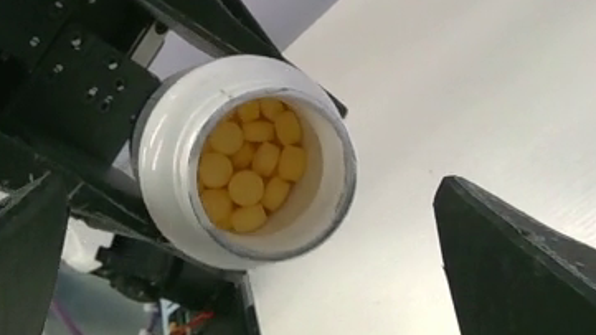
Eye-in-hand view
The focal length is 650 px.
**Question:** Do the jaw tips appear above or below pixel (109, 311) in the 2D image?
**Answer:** Above

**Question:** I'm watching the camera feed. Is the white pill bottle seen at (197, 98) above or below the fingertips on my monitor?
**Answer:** Above

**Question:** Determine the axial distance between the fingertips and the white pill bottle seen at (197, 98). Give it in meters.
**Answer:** 0.011m

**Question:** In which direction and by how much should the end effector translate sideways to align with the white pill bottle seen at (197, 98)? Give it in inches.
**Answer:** Left by 0.5in

